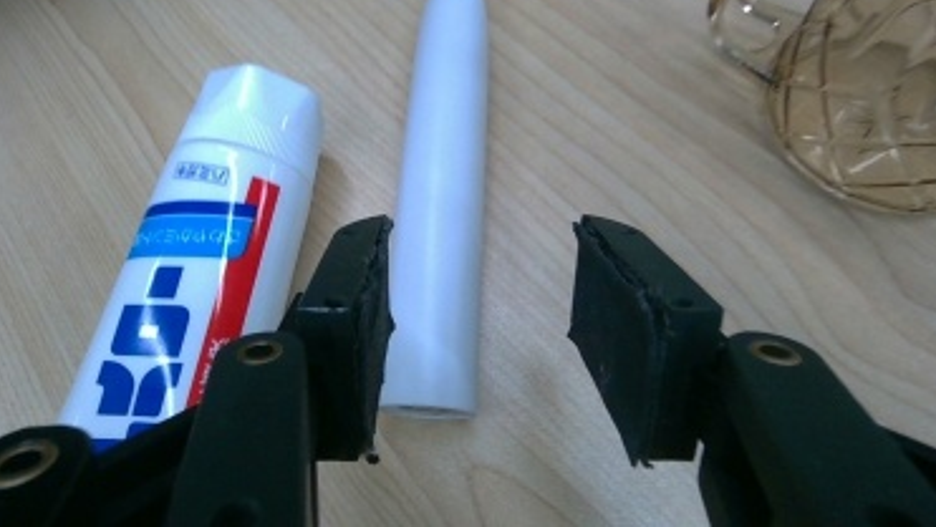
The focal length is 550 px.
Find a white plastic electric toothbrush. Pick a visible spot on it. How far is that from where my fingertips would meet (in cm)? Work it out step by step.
Where the fingertips would meet: pixel (481, 256), depth ~ 11.2 cm
White plastic electric toothbrush: pixel (445, 160), depth ~ 15.3 cm
Ahead = object depth - fingertip depth = 15.3 - 11.2 = 4.1 cm
Right of the fingertips ~ -0.7 cm
Down from the fingertips ~ -2.4 cm
Straight-line distance = sqrt(ahead**2 + right**2 + down**2) = sqrt(4.1**2 + (-0.7)**2 + (-2.4)**2) = 4.8 cm
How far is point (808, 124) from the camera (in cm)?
15.6
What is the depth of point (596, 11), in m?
0.20
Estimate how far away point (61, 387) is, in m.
0.15
